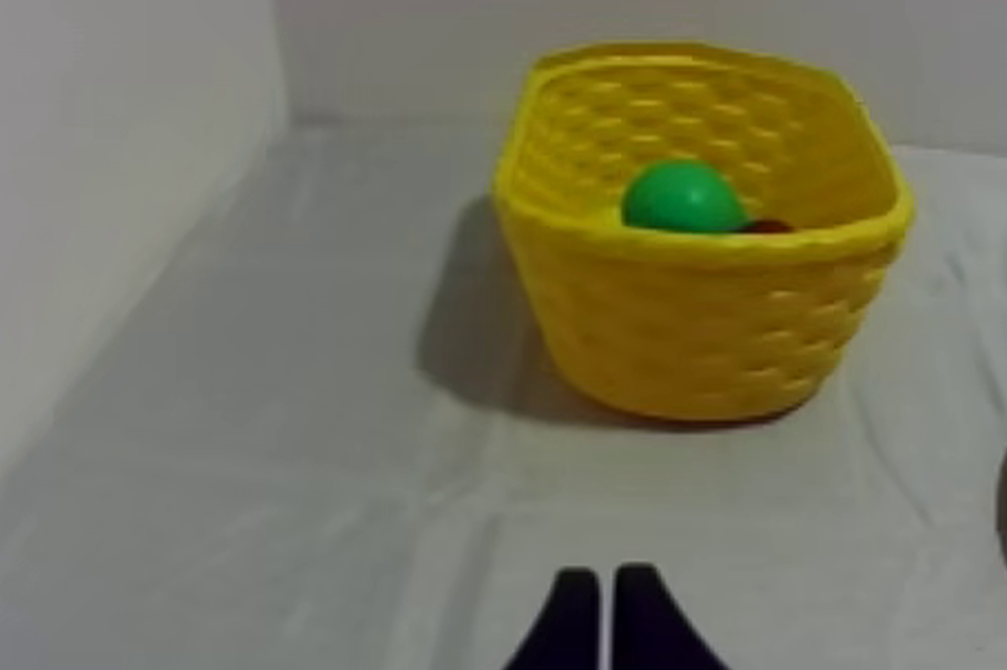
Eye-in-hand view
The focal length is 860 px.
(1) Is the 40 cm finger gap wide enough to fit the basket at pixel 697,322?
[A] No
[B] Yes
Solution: B
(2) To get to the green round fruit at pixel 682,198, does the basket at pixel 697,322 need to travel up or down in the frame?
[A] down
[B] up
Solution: B
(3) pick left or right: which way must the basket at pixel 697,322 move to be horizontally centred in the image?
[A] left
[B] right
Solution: A
